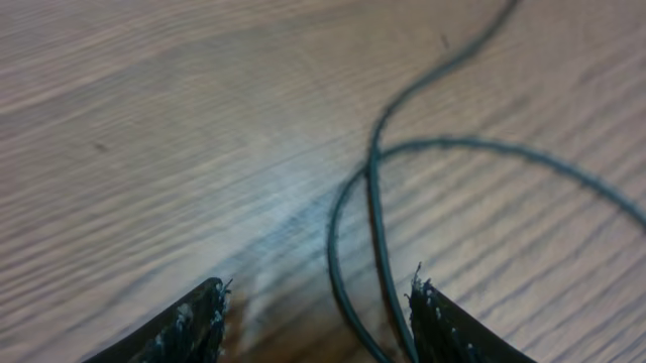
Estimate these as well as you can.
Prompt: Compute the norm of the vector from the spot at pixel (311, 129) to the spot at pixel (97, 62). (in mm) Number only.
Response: 111

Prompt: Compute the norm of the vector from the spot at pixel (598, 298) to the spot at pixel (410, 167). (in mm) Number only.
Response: 95

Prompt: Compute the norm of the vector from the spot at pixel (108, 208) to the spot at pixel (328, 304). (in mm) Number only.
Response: 100

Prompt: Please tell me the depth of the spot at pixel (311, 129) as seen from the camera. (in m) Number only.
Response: 0.154

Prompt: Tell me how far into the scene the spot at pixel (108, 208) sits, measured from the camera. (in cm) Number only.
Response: 13.7

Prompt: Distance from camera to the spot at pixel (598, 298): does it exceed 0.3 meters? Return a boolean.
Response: false

